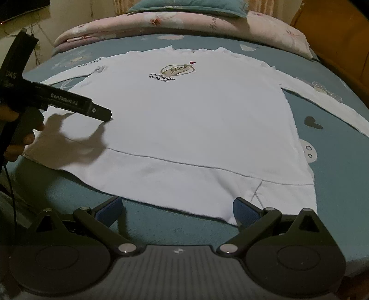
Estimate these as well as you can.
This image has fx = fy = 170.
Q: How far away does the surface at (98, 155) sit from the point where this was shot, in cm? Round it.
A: 19
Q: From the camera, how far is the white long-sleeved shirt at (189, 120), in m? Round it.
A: 0.23
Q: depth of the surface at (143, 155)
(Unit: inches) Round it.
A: 7
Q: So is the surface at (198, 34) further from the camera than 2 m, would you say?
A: No
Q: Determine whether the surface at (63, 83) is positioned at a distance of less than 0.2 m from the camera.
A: No
